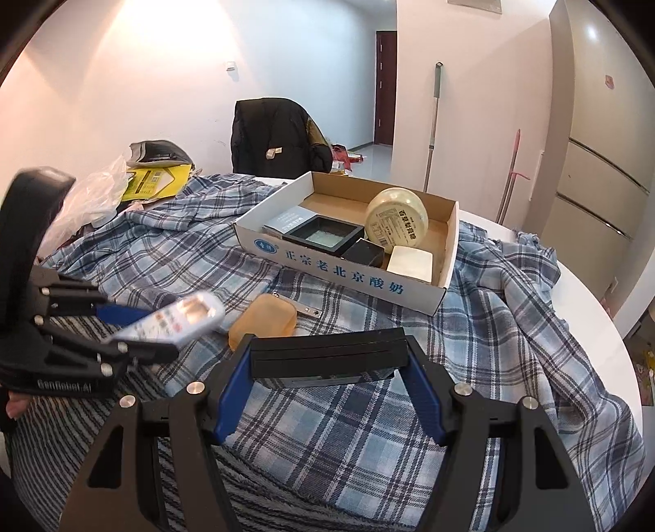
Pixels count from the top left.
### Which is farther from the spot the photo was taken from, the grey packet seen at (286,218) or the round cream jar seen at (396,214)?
The grey packet.

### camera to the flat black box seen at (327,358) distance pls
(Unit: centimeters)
About 10.0 centimeters.

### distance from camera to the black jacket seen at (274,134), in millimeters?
About 1294 millimeters.

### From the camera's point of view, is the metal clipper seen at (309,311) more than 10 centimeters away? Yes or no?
Yes.

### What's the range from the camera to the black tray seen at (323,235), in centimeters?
About 28.8 centimeters.

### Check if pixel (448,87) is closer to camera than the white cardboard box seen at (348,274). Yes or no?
No.

